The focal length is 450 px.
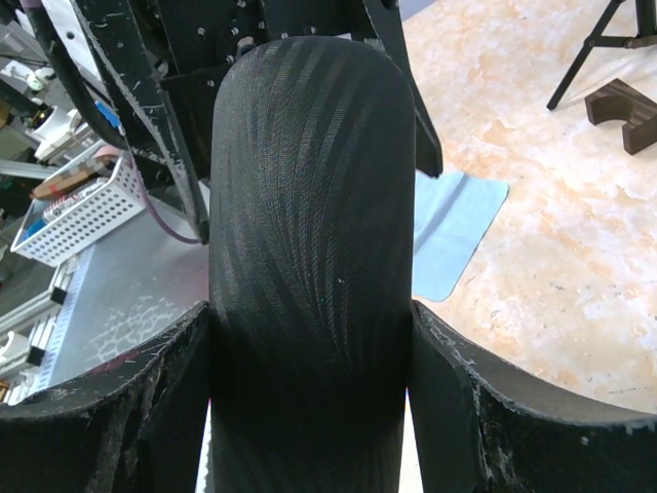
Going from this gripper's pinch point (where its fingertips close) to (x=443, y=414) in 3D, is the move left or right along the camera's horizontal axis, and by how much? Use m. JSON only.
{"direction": "right", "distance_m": 0.032}

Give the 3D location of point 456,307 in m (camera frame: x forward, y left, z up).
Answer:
(0.384, -0.110, -0.053)

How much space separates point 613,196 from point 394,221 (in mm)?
319

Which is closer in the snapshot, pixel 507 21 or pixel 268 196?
pixel 268 196

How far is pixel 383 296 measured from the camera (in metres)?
0.124

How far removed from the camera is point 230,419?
0.126 meters

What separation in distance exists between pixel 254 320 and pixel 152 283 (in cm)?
59.7

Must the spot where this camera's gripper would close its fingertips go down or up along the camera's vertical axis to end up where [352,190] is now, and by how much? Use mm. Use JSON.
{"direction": "up", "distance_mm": 36}

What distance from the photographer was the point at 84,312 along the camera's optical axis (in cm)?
73.0

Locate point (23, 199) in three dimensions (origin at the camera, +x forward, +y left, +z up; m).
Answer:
(3.195, 2.231, 0.340)

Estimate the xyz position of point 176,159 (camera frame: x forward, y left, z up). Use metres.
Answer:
(0.159, 0.055, 0.031)

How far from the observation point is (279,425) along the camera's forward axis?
122mm

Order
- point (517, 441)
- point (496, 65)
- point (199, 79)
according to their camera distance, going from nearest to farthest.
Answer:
point (517, 441)
point (199, 79)
point (496, 65)

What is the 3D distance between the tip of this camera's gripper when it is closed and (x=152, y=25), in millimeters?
152

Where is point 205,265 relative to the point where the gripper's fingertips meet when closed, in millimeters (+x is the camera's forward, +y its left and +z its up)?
(465, 165, -5)

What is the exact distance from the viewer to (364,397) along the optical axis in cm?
12.3

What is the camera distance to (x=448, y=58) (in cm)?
57.9

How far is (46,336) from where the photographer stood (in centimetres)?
75.9

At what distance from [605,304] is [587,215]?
8.1 centimetres

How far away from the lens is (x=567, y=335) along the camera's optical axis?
32.4 centimetres

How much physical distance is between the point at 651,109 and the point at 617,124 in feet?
0.143

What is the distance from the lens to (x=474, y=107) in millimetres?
503

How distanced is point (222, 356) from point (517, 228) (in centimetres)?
33.5

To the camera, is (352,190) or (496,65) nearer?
(352,190)

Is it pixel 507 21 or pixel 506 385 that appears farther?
pixel 507 21

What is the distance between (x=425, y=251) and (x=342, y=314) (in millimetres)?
327

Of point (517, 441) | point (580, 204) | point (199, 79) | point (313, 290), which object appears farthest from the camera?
point (580, 204)
